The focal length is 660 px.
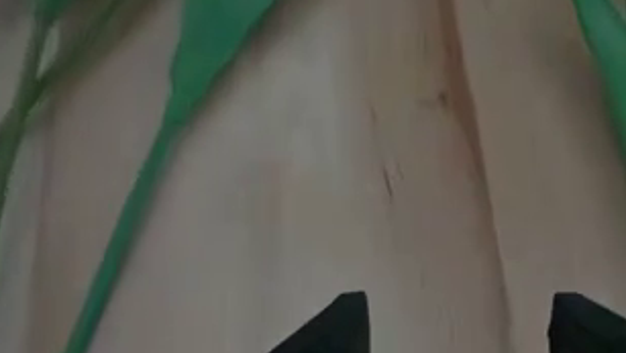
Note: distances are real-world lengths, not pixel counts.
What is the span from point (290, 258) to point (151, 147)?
5.6cm

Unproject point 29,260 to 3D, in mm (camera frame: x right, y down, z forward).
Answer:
(-82, 25, 205)

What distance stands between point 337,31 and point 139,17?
0.067 m

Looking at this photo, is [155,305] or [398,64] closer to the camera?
[155,305]

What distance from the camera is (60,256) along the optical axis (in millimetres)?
205

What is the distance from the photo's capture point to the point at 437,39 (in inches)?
8.83

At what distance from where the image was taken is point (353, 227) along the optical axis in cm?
20.0

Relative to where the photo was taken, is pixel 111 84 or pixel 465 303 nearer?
pixel 465 303

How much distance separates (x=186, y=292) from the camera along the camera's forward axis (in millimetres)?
196

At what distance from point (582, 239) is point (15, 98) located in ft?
0.599

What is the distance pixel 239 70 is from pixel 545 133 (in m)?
0.102

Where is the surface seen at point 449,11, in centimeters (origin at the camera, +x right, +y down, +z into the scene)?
(4.8, -5.7, 22.9)

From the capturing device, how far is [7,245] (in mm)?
208

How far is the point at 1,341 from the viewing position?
196mm

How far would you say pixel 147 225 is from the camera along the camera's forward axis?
20.6 cm

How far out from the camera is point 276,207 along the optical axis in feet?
0.671

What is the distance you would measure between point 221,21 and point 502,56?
0.305 ft

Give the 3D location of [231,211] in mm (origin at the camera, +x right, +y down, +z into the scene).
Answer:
(-24, 11, 206)

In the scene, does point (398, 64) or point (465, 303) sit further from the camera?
point (398, 64)

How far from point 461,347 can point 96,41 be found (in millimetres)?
155

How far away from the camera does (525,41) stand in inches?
8.69
